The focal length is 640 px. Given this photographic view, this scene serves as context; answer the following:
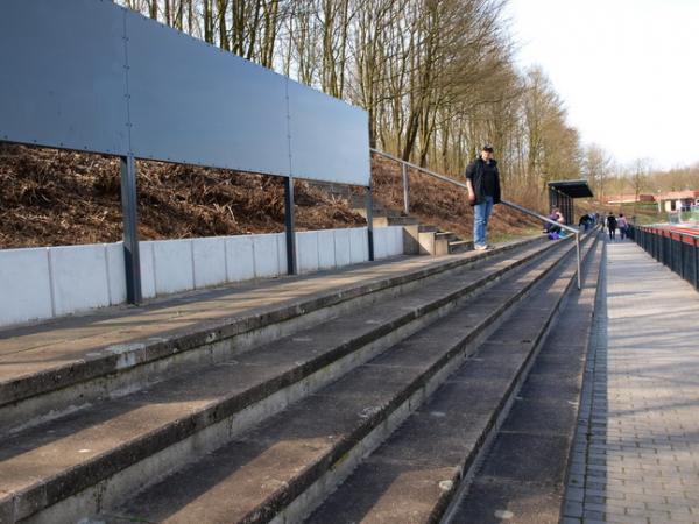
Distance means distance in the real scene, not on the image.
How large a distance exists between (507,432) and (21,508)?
3.02 metres

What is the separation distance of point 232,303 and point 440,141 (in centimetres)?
3134

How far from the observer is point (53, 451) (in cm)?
228

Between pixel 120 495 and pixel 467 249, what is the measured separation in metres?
11.2

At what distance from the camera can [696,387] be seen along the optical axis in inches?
219

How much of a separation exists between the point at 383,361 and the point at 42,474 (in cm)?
290

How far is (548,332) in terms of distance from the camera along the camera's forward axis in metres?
7.79

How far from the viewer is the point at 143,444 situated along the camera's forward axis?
94.2 inches

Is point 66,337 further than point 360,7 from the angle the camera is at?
No

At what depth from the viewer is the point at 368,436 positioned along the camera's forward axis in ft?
10.7

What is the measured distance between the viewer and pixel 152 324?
409 cm

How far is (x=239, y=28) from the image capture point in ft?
45.6

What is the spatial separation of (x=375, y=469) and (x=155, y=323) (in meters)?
1.86

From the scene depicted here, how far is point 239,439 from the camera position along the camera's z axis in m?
2.95

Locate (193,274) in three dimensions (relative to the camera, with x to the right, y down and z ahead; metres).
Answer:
(-1.53, 0.12, 6.25)

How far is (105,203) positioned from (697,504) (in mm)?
6510

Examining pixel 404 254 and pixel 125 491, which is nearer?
pixel 125 491

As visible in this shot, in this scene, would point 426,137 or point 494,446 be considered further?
point 426,137

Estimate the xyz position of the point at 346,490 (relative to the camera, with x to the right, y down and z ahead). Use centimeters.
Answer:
(-1, 101, 282)

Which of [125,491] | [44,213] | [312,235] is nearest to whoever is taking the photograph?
[125,491]

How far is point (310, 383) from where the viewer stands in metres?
3.78

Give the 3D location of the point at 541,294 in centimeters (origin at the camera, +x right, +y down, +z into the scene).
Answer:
(308, 52, 1025)

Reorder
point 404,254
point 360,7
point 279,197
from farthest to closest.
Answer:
point 360,7 → point 404,254 → point 279,197
